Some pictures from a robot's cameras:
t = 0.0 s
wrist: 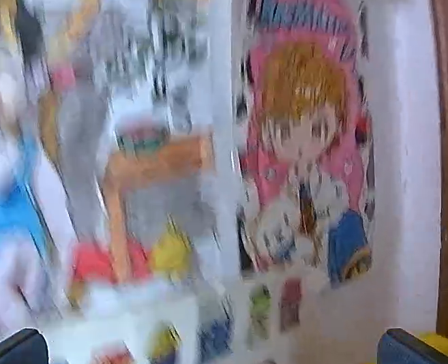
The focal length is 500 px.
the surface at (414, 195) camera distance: 693mm.
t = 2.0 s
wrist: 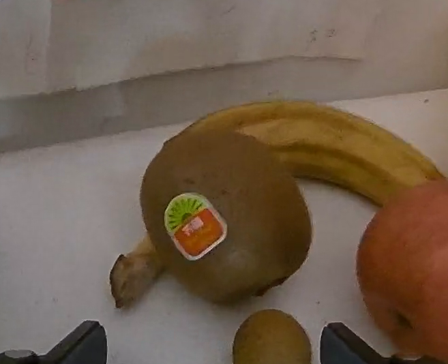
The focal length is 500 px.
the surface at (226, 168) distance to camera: 172mm.
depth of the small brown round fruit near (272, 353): 156mm.
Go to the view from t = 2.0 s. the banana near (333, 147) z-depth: 232mm.
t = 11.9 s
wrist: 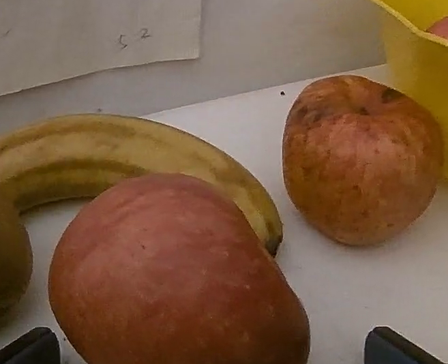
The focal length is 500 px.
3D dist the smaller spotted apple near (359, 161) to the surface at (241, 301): 81mm.
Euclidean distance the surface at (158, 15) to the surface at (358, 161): 135mm.
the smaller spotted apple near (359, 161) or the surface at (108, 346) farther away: The smaller spotted apple near (359, 161).
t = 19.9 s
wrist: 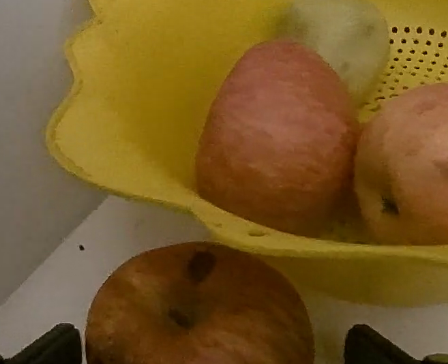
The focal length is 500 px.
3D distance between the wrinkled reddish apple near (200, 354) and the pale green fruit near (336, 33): 141mm.
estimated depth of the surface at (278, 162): 152mm.
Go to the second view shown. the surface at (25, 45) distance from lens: 201mm.
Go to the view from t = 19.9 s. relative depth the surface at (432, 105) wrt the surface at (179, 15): -67mm.
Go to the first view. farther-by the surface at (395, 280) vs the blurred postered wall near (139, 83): 318mm.
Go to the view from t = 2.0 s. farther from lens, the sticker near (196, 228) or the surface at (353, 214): The surface at (353, 214).
